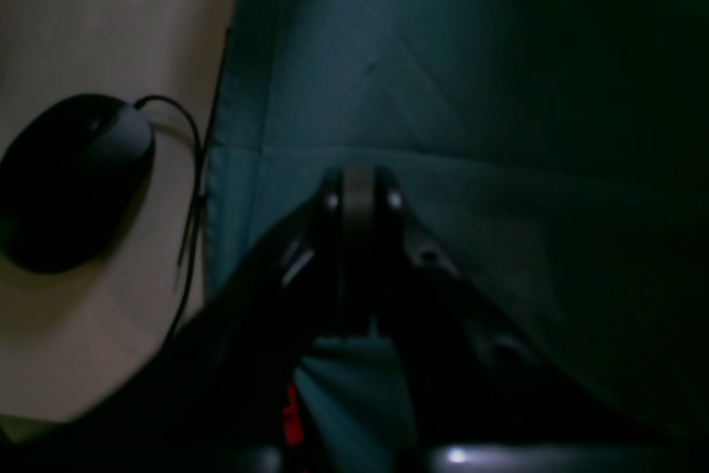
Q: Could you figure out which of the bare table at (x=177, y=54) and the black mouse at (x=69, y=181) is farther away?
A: In this photo, of the bare table at (x=177, y=54) and the black mouse at (x=69, y=181), the more distant one is the bare table.
